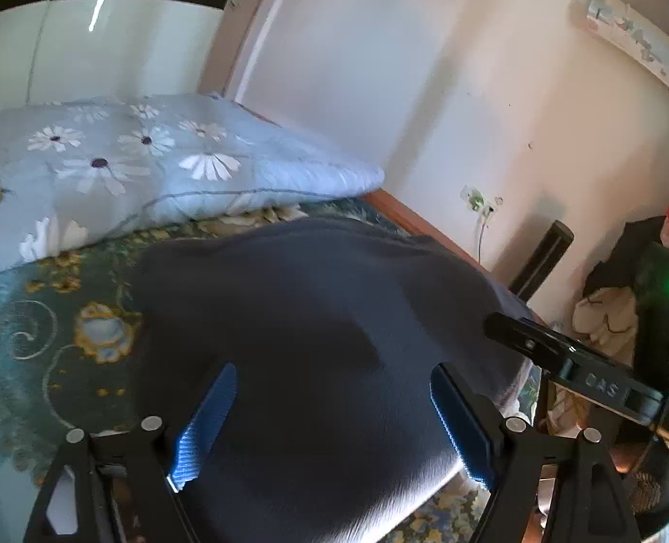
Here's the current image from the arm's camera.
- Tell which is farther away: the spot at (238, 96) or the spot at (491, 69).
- The spot at (238, 96)
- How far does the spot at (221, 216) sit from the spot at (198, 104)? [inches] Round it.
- 32 inches
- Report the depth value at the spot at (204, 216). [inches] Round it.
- 18 inches
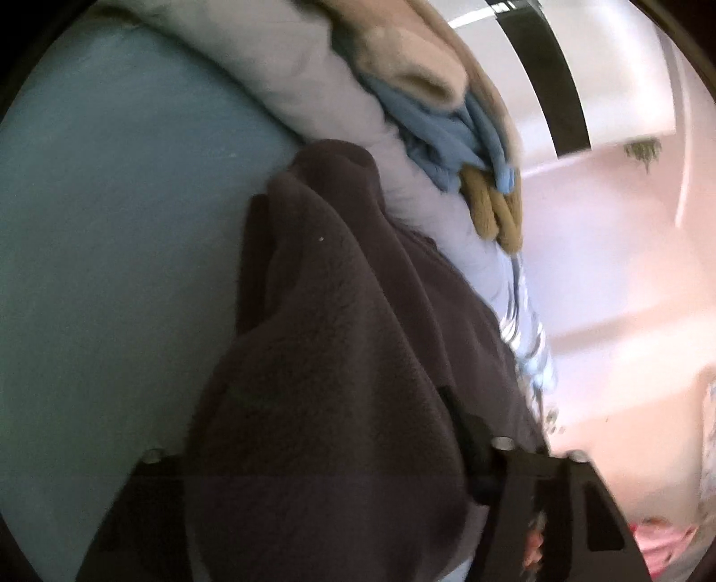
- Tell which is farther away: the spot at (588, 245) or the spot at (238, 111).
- The spot at (588, 245)
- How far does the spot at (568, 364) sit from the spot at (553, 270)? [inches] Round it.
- 36 inches
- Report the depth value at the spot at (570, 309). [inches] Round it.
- 74 inches
